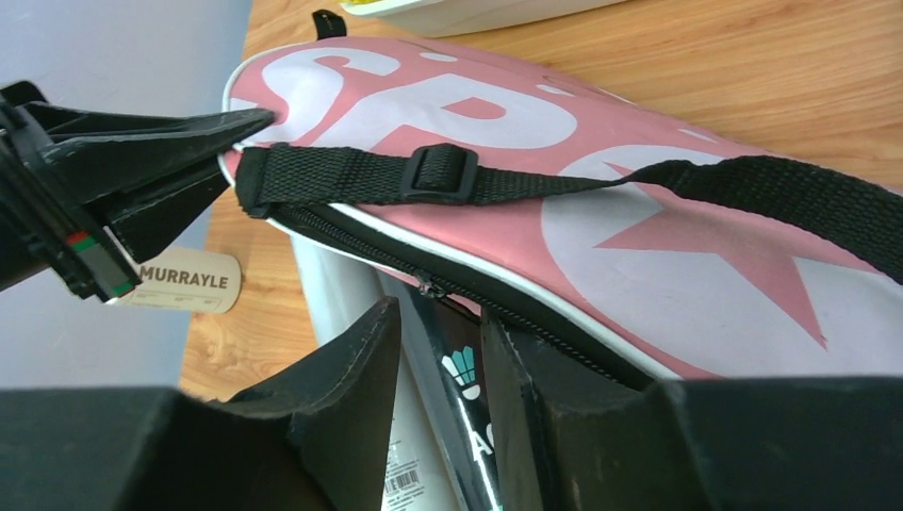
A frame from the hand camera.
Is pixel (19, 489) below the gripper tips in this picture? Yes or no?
yes

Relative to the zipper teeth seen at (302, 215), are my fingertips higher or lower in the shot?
lower

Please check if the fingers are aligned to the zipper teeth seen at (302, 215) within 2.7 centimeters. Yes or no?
no

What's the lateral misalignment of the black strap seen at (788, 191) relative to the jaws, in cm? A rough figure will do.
9 right

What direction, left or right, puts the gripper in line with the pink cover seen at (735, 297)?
right

